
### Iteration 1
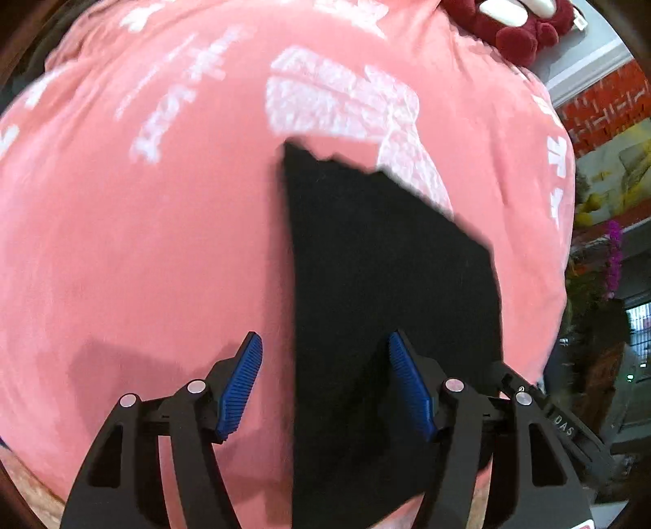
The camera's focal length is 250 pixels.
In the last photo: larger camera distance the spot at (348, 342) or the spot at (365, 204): The spot at (365, 204)

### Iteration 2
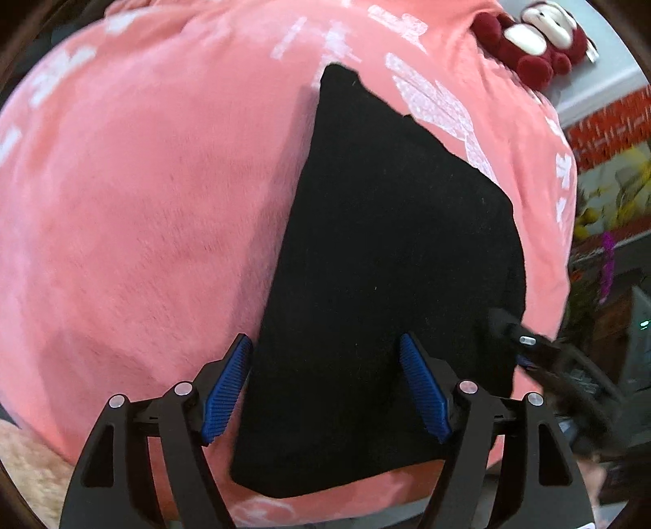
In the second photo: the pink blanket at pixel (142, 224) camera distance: 0.106 metres
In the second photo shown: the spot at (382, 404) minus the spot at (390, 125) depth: -0.040 metres
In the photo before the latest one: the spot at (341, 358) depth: 0.127 metres
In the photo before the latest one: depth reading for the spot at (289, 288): 0.154 metres
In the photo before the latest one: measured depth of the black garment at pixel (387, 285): 0.147 metres
